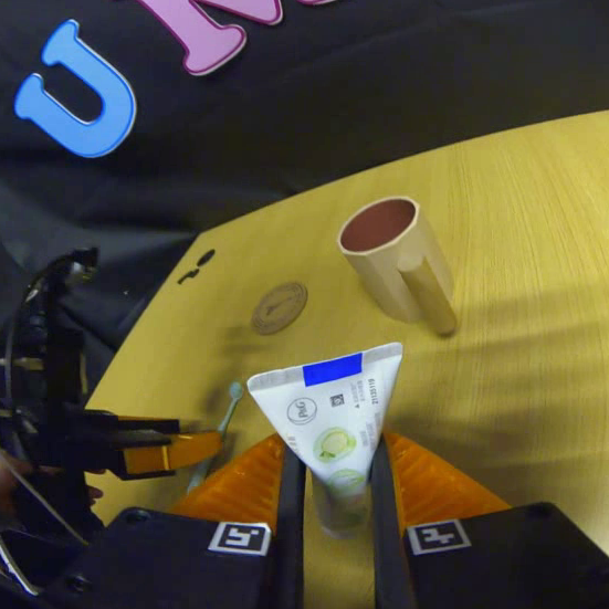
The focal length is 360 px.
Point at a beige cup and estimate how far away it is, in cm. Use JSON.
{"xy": [397, 247], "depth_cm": 27.2}
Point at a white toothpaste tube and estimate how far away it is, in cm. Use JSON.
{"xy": [323, 399], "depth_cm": 11.4}
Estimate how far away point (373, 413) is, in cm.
11.4
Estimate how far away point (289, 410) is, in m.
0.113
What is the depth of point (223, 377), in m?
0.422
